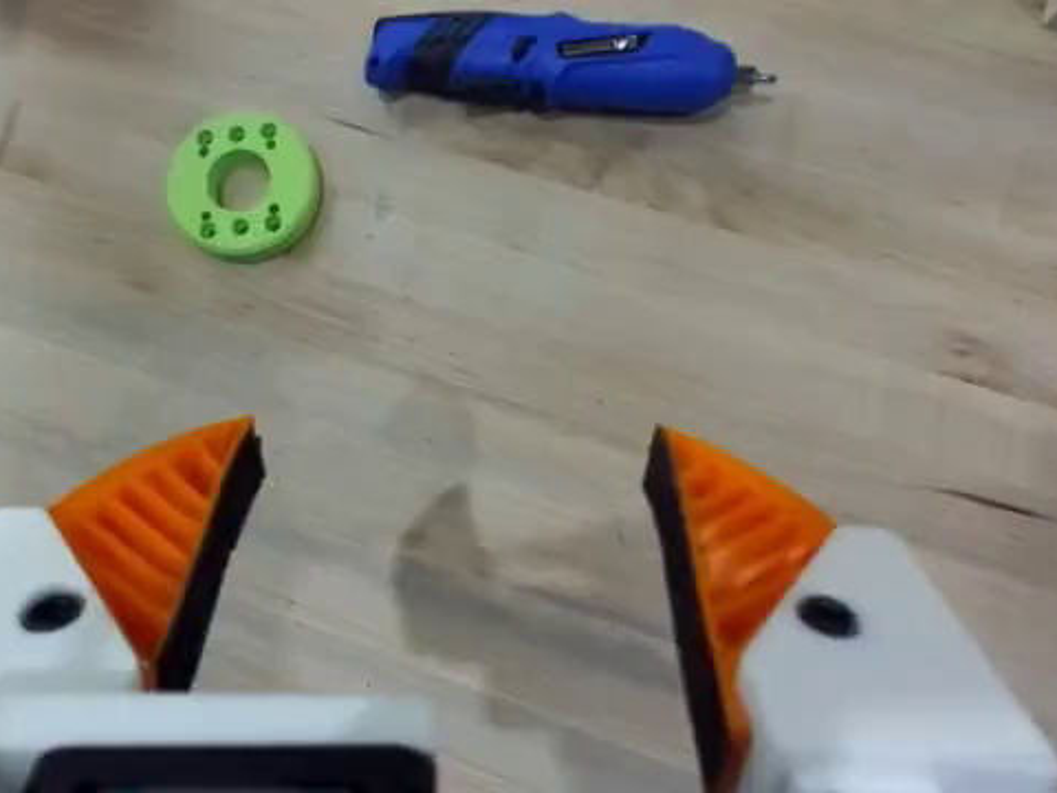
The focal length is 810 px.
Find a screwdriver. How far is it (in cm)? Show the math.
Position in the image: (558, 62)
Endpoints: (367, 53), (762, 73)
Apparent size = sqrt((762 - 367)^2 + (73 - 53)^2) = 396 px
Actual size ≈ 22.8 cm
Depth = focal length * actual size / apparent size = 810 * 22.8 / 396 = 46.6 cm
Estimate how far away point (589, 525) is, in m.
0.44
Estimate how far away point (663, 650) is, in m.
0.42
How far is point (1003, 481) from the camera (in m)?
0.42
